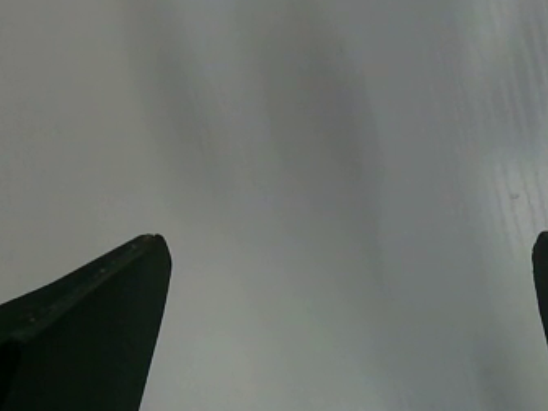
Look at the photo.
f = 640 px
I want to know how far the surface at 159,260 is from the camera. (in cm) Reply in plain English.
The depth of the surface at 159,260 is 15.0 cm.
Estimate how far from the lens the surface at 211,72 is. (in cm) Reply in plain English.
From where the picture was taken, the surface at 211,72 is about 23.4 cm away.
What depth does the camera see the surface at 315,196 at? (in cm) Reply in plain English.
The range from the camera to the surface at 315,196 is 24.2 cm.
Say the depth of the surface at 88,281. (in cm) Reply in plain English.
The z-distance from the camera to the surface at 88,281 is 11.7 cm.
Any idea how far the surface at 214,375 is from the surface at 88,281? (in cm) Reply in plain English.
As the crow flies, the surface at 214,375 to the surface at 88,281 is 17.7 cm.
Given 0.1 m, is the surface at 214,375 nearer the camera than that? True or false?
false
